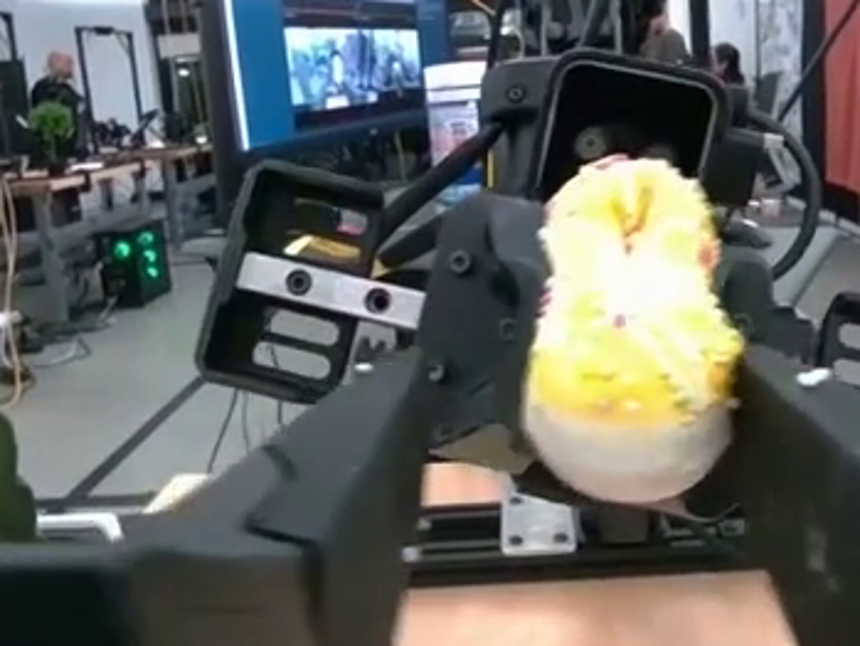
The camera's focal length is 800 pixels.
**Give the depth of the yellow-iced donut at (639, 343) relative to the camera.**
9.6 centimetres

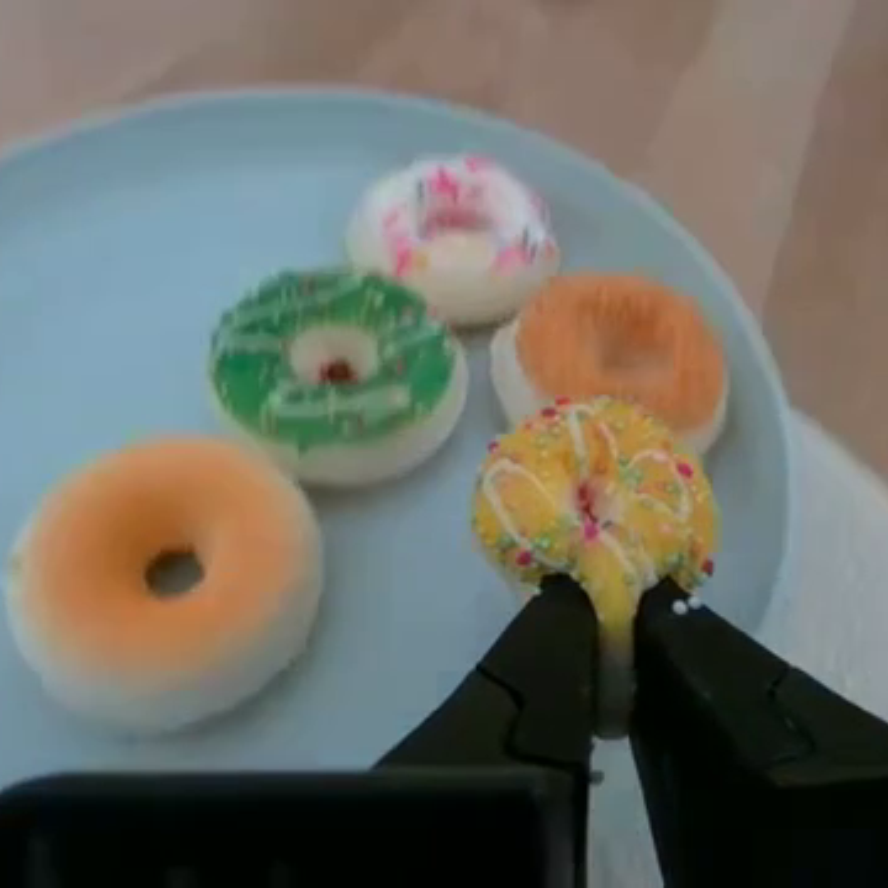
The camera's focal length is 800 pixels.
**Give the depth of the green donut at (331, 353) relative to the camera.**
16.0 centimetres

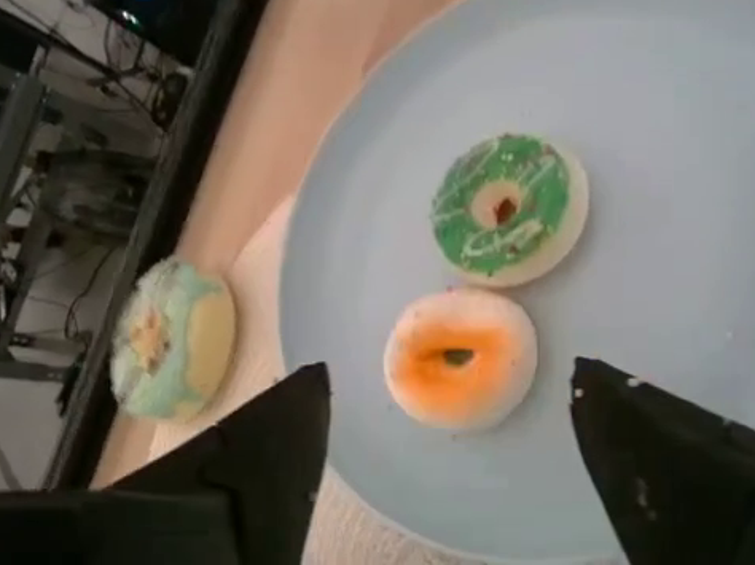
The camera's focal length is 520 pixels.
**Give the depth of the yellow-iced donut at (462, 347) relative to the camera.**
15.9 centimetres

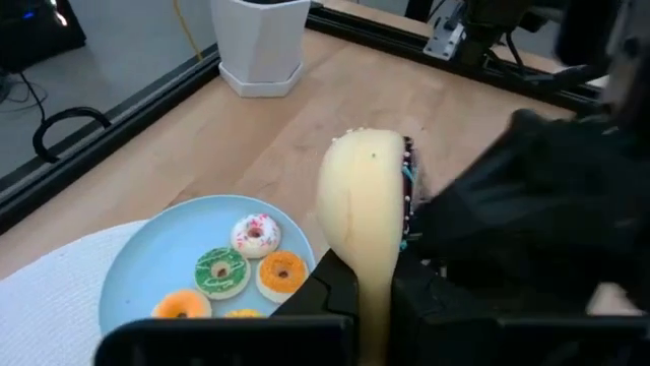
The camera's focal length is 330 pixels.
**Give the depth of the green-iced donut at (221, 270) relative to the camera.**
30.3 centimetres

